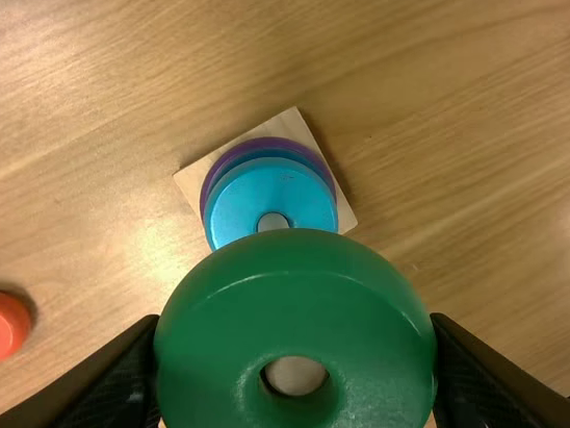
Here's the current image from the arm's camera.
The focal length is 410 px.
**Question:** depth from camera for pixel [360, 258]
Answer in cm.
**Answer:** 7.1 centimeters

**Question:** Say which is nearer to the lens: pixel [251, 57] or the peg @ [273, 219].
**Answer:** the peg @ [273, 219]

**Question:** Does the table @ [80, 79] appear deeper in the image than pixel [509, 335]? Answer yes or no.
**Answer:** no

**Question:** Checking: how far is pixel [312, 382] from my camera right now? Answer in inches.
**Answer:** 3.1 inches

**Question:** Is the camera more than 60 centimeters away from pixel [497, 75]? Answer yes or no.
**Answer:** no

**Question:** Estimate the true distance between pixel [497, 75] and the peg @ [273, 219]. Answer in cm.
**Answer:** 18.9 centimeters

